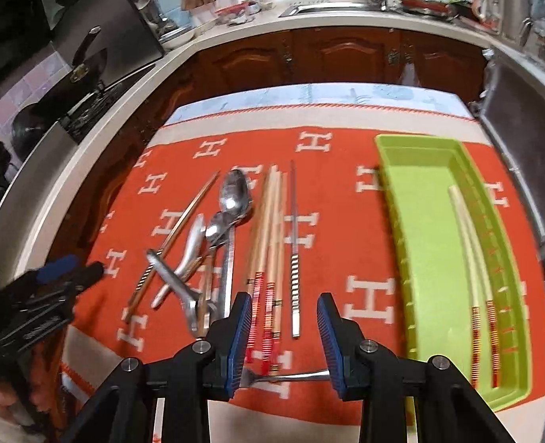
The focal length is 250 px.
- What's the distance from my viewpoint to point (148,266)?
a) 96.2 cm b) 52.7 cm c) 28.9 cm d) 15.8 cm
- c
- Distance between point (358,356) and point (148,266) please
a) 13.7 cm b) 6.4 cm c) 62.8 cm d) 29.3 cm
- d
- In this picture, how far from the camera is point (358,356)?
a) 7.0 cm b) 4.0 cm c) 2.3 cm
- a
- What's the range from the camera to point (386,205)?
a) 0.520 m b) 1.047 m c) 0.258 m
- c
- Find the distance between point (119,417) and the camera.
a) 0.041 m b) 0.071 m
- a
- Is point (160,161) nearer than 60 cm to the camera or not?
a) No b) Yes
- b
